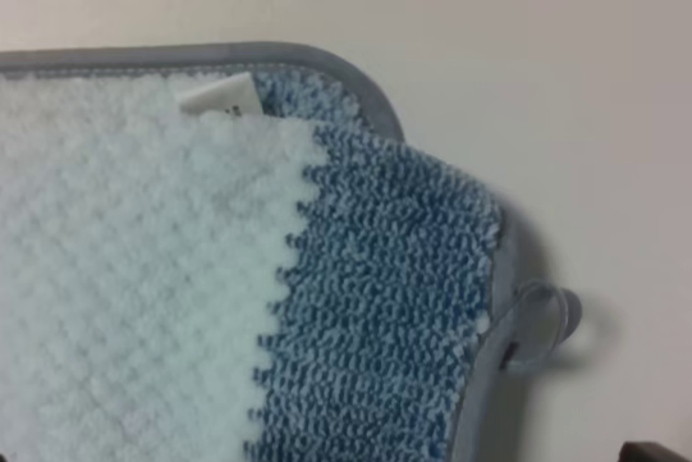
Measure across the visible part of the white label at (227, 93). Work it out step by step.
Physical span: about 1.9 cm
Edge pixels: (180, 93), (256, 93)
Span in the image = 256 - 180 = 76 px
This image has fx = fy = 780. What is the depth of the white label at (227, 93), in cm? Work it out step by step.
Depth = focal length * physical span / span in the image = 780 * 1.9 / 76 = 19.5 cm
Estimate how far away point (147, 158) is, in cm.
18.7
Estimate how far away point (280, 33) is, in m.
0.210
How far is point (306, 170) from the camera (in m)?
0.184
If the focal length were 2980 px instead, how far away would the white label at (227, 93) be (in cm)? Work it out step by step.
Depth = focal length * physical span / span in the image = 2980 * 1.9 / 76 = 74.5 cm
